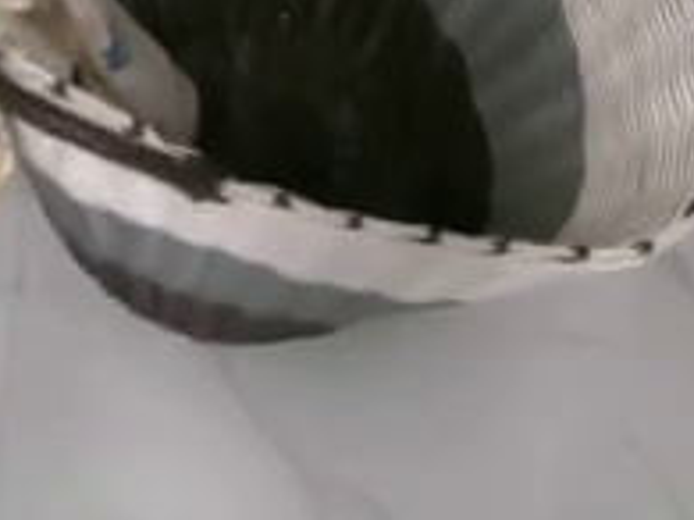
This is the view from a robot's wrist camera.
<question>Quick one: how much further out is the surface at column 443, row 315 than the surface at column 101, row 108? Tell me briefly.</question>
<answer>Around 0.484 m, I think.</answer>
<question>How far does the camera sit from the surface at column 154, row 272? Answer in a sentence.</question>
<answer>I'd say 0.779 m.</answer>
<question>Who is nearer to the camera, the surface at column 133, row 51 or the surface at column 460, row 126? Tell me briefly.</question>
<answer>The surface at column 133, row 51, I think.</answer>
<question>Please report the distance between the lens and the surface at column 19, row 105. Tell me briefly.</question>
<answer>0.507 m.</answer>
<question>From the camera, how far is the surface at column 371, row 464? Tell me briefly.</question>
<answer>Around 0.983 m.</answer>
